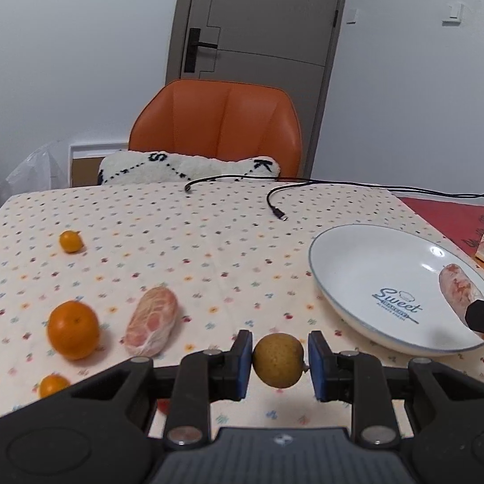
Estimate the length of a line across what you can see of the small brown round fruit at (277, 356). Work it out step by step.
True size ≈ 2.6 cm
Edge pixels: (272, 333), (285, 388)
Apparent size = √((285 − 272)² + (388 − 333)²) = 57 px
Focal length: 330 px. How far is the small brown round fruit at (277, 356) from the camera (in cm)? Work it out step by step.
Distance = focal length × true size ÷ apparent size = 330 × 2.6 ÷ 57 = 15.1 cm
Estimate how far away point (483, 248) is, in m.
0.46
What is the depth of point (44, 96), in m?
1.17
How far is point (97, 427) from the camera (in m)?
0.06
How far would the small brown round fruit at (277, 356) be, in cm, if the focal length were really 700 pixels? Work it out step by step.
Distance = focal length × true size ÷ apparent size = 700 × 2.6 ÷ 57 = 31.9 cm
